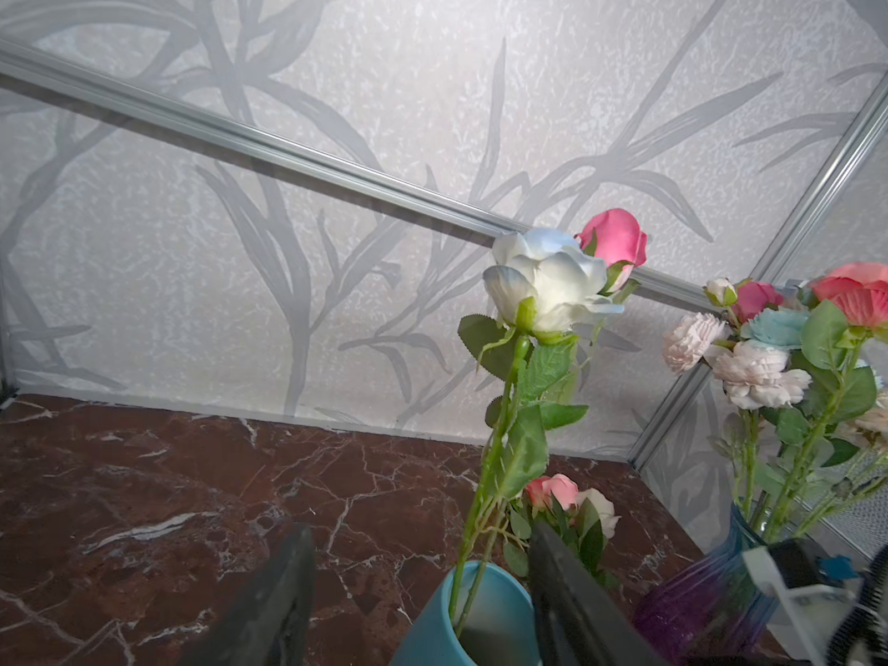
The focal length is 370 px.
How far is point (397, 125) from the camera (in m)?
0.502
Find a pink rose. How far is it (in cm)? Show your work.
Location: (614, 245)
Endpoints: (595, 216), (635, 267)
Apparent span = √((635 − 595)² + (267 − 216)²) = 65 px
True span ≈ 4.6 cm
Distance from the camera = focal length × true span ÷ apparent span = 370 × 4.6 ÷ 65 = 26.2 cm
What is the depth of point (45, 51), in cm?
39.0
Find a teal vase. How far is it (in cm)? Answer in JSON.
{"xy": [489, 617], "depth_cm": 26.5}
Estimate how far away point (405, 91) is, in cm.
48.7
